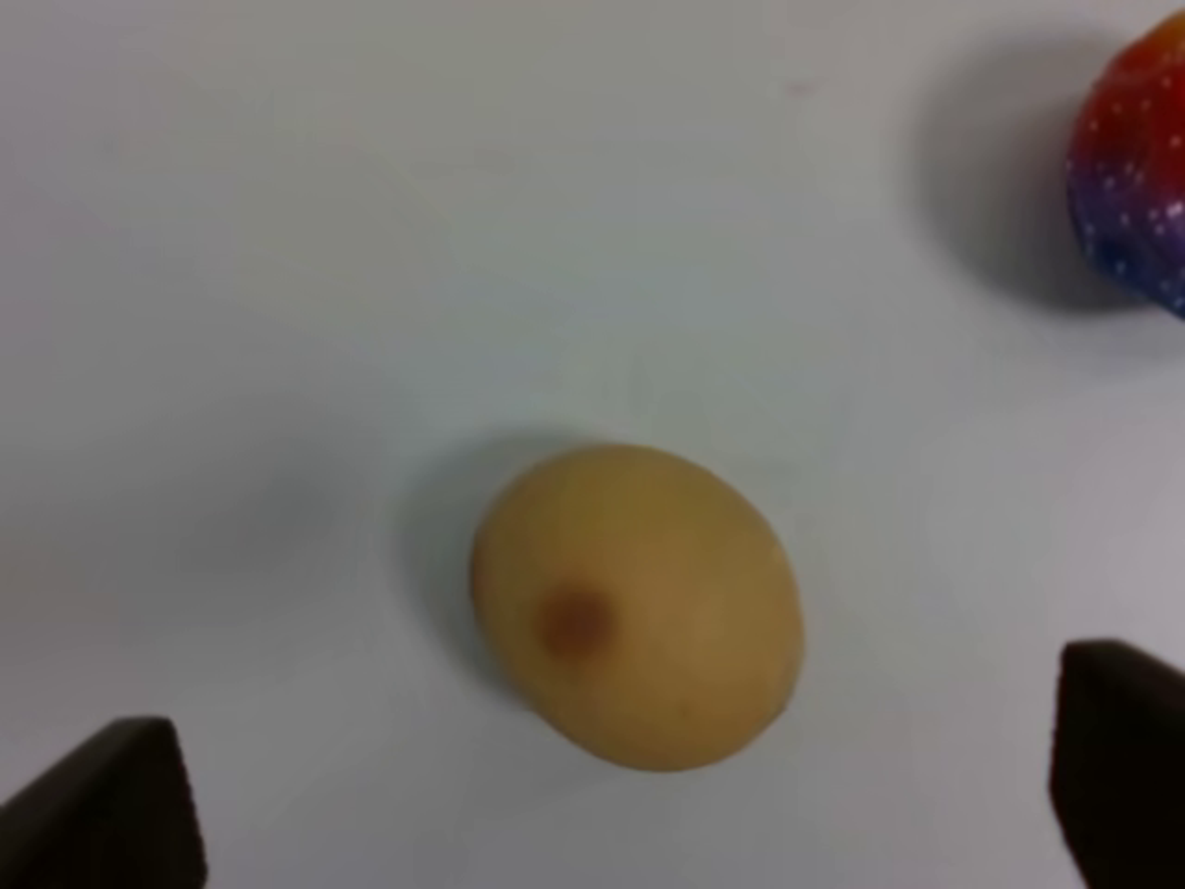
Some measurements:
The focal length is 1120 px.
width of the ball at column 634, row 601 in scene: 7.8 cm
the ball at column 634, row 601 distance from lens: 23.3 cm
